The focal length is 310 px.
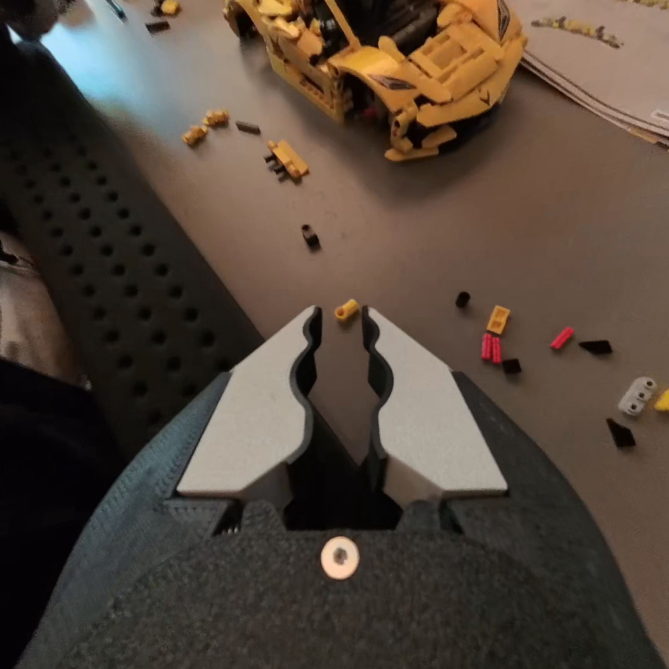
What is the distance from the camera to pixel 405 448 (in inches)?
2.76

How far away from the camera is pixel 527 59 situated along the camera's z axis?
24.3 centimetres

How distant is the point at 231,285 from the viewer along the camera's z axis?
226mm

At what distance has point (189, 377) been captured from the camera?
0.602 feet

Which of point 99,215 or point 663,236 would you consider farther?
point 99,215

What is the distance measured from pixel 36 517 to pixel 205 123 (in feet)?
1.008

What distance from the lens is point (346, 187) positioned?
24.0 centimetres

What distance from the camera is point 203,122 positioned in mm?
287

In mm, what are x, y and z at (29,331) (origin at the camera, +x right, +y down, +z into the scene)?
(-206, -2, 221)

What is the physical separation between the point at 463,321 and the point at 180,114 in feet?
1.028

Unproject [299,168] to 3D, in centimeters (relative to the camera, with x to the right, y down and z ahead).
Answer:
(-2.6, -13.0, 24.9)

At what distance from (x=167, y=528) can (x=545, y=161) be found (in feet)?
0.955

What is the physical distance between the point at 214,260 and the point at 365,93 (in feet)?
0.592

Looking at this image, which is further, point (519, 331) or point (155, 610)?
point (519, 331)

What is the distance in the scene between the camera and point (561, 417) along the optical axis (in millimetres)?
162

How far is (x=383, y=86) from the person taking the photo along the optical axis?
0.662 ft

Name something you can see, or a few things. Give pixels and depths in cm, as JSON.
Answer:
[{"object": "black perforated mat", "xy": [107, 253], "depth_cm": 23.1}]

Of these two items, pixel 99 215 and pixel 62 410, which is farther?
pixel 99 215
